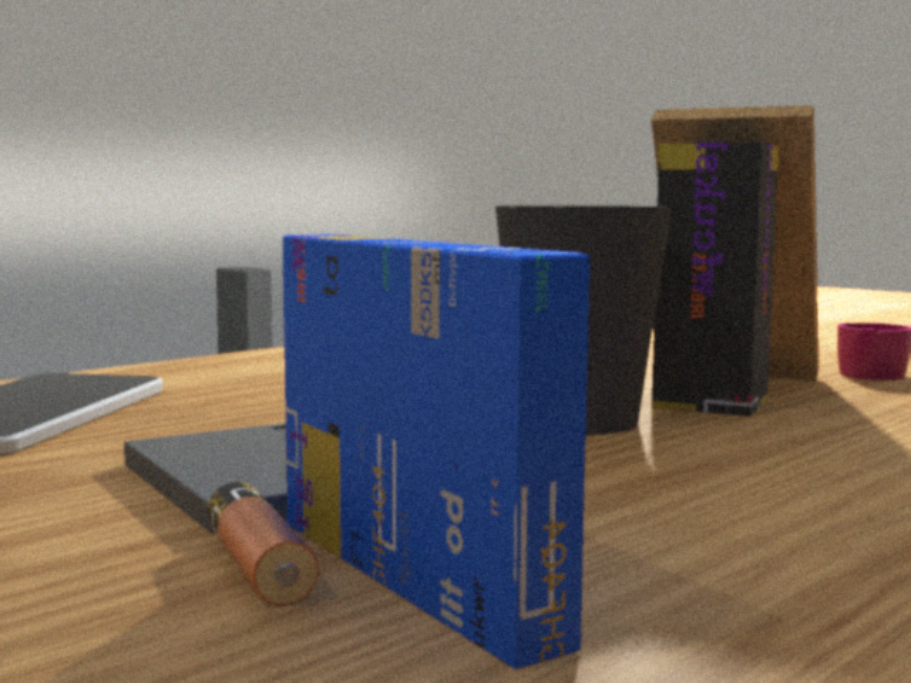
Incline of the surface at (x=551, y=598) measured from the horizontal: 90 degrees
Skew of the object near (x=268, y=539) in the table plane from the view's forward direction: 24 degrees
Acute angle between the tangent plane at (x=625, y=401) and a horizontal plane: 83 degrees
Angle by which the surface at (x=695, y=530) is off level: 0 degrees
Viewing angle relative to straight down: 82 degrees
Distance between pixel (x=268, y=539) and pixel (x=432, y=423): 58 mm
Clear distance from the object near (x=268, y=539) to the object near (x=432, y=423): 10 mm
